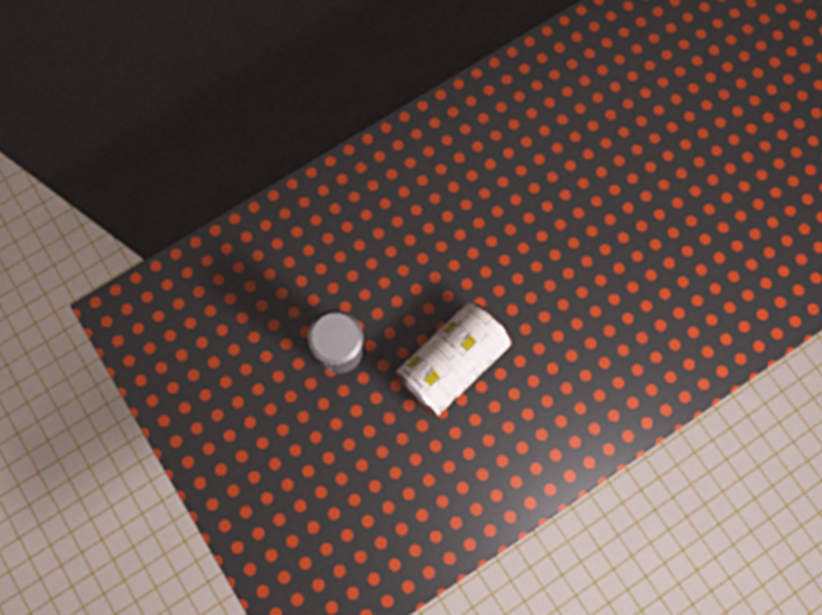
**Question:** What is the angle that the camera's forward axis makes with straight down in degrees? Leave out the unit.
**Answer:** 11

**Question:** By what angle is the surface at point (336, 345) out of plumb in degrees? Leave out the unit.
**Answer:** 90

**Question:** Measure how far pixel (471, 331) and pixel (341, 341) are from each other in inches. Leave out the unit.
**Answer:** 6

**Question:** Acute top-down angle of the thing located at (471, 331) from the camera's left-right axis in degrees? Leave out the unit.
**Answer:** 44

